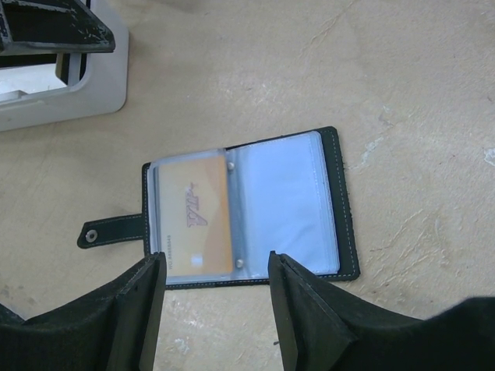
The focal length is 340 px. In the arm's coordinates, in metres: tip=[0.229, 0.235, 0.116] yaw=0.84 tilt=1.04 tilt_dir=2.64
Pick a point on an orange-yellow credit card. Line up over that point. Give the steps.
Orange-yellow credit card: pixel (194, 206)
Where the gripper would land: (270, 249)
Gap right in the image ≈ -0.054 m
Gap up in the image ≈ 0.031 m
Image right, in the arm's axes = (cos(yaw), sin(yaw)) = (cos(0.84), sin(0.84)) = (0.667, 0.745)
Image up, in the arm's axes = (-sin(yaw), cos(yaw)) = (-0.745, 0.667)
Move = gap right · image right + gap up · image up = -0.054 · (0.667, 0.745) + 0.031 · (-0.745, 0.667) = (-0.059, -0.020) m
New position = tip + move = (0.229, 0.235) + (-0.059, -0.020) = (0.170, 0.215) m
Length of the move = √((-0.059)² + (-0.020)²) = 0.062 m
Lined up already (within 0.02 m)? 0.062 ≥ 0.02, so no
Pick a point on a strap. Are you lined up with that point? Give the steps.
Strap: pixel (109, 231)
Where the gripper would land: (270, 249)
Gap right in the image ≈ -0.131 m
Gap up in the image ≈ 0.016 m
Image right, in the arm's axes = (cos(yaw), sin(yaw)) = (cos(0.84), sin(0.84)) = (0.667, 0.745)
Image up, in the arm's axes = (-sin(yaw), cos(yaw)) = (-0.745, 0.667)
Move = gap right · image right + gap up · image up = -0.131 · (0.667, 0.745) + 0.016 · (-0.745, 0.667) = (-0.099, -0.087) m
New position = tip + move = (0.229, 0.235) + (-0.099, -0.087) = (0.130, 0.148) m
Length of the move = √((-0.099)² + (-0.087)²) = 0.132 m
Lined up (within 0.02 m)? 0.132 ≥ 0.02, so no
